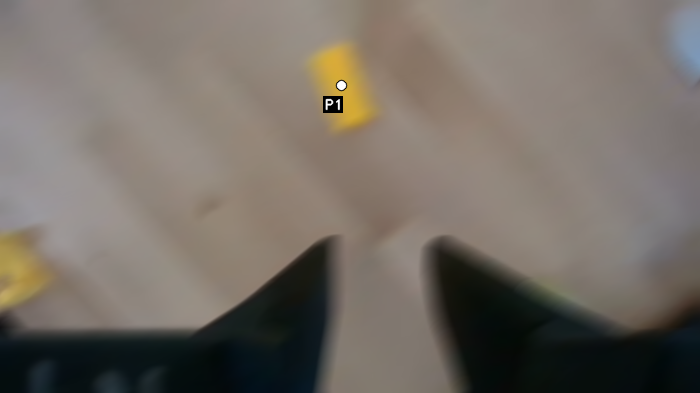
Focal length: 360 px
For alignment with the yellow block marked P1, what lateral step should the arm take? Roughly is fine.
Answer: 16 millimeters left
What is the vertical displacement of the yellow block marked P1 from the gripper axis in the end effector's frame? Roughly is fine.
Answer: 40 millimeters up
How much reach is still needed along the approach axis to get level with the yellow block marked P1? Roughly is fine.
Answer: 183 millimeters
